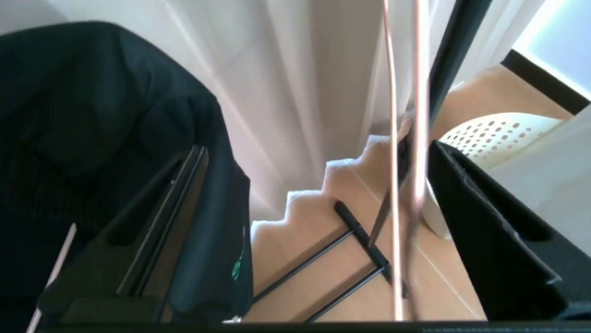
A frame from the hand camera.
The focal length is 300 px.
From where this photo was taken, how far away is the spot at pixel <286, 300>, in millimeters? 1074 mm
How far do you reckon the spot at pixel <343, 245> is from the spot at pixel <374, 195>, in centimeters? 23.6 cm
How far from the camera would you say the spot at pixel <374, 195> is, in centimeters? 120.3 cm
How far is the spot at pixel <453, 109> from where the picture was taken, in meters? 1.206 m
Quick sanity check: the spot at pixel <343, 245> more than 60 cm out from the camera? Yes
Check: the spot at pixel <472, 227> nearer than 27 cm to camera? Yes
